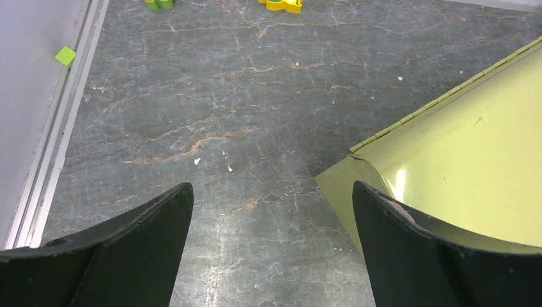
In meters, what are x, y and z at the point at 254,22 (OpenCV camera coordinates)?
(-0.032, -0.205, 0.428)

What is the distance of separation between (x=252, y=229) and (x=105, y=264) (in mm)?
309

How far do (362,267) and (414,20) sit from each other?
0.386m

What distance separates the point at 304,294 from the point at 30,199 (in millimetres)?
409

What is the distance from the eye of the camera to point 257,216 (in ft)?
1.227

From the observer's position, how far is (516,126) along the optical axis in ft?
0.653

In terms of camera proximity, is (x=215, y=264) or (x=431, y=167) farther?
(x=215, y=264)

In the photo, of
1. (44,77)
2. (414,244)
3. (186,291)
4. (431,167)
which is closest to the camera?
(414,244)

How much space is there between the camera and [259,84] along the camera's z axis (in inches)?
16.10

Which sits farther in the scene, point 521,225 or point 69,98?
point 69,98

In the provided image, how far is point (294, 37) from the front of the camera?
42.5cm

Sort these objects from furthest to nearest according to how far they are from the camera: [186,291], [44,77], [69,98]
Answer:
1. [44,77]
2. [69,98]
3. [186,291]

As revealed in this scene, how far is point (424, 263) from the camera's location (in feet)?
0.260

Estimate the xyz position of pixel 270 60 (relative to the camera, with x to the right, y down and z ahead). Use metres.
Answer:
(-0.007, -0.142, 0.417)

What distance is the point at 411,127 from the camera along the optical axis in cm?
20.0

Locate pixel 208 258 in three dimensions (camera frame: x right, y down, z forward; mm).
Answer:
(-89, 136, 362)

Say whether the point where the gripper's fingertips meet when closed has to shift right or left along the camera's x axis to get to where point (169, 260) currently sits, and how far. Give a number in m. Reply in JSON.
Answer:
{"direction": "left", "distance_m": 0.042}

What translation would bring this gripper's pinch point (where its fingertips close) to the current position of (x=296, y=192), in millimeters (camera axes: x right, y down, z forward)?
(31, 34, 232)

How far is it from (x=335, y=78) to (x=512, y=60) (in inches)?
8.68

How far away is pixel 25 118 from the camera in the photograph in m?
0.407

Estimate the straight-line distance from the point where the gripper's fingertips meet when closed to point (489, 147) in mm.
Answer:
164

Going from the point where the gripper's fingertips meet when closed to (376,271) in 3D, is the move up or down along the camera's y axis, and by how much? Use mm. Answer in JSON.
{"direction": "down", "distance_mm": 31}

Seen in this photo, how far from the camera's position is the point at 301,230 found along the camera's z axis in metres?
0.372

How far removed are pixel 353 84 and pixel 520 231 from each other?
0.277 metres

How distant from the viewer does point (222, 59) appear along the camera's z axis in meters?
0.415

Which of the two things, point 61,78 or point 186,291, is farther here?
point 61,78

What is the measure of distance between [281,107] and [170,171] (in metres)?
0.180
